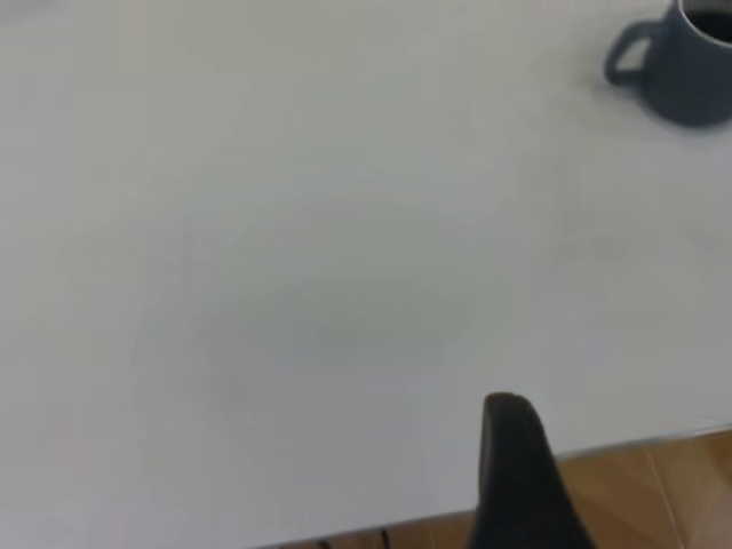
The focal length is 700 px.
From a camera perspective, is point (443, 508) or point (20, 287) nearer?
point (443, 508)

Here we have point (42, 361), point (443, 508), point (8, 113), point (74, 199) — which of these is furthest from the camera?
point (8, 113)

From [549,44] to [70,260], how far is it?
0.43 meters

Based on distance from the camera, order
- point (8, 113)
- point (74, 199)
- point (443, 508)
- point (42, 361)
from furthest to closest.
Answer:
point (8, 113), point (74, 199), point (42, 361), point (443, 508)

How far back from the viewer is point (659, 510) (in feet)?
4.38

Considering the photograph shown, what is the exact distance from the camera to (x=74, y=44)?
0.63 m

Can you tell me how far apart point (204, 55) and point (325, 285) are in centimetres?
25.3

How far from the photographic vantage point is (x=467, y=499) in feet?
1.47

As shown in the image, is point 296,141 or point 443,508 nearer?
point 443,508

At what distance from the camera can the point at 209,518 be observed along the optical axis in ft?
1.48

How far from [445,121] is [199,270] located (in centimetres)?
23.2

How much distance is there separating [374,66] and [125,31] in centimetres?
23.0

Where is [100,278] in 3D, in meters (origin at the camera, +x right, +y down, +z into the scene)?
(-0.205, -0.003, 0.528)

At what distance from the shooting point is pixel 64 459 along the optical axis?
0.47m

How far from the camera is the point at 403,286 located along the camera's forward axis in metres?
0.51

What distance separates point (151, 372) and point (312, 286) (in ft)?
0.42

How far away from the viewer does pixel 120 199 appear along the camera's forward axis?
558mm

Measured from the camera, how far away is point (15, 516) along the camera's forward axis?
1.499 feet

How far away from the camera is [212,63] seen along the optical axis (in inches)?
24.20

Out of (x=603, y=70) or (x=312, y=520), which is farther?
(x=603, y=70)

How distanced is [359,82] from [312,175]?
3.94 inches

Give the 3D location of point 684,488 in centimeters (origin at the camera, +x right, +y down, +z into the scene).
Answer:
(59.3, 39.4, 135.0)

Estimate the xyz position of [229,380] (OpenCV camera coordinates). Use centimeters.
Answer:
(-10.1, 6.8, 48.9)
